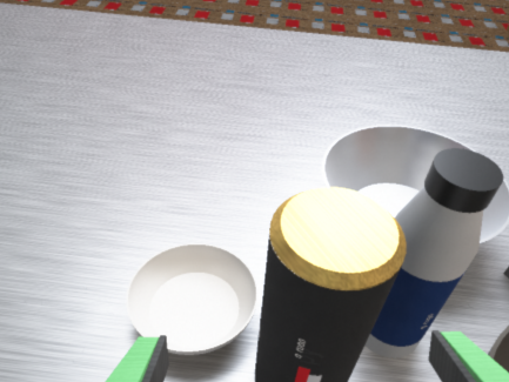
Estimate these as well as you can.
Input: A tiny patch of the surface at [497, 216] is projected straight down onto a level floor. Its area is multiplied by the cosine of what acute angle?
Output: about 62°
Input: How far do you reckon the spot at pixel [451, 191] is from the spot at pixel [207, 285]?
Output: about 17 centimetres
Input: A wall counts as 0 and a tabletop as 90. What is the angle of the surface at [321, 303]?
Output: about 0°
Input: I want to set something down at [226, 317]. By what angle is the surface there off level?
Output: about 0°
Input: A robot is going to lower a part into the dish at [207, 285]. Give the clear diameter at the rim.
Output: about 8 centimetres
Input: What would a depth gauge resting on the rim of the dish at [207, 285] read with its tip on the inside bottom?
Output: about 2 centimetres
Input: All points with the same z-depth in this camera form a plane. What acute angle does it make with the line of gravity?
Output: about 41°
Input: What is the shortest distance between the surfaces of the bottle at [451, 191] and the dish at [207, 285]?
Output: about 7 centimetres
